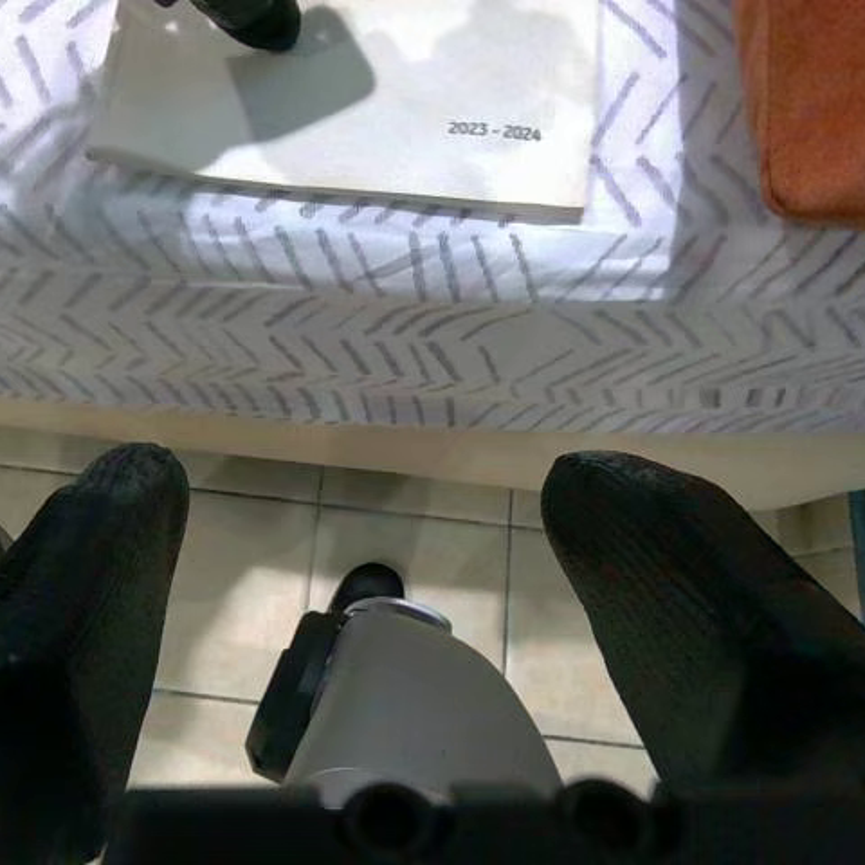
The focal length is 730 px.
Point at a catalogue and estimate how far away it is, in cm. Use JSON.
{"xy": [361, 100], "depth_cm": 28.2}
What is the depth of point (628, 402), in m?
0.417
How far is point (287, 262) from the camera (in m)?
0.315
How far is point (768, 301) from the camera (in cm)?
30.6
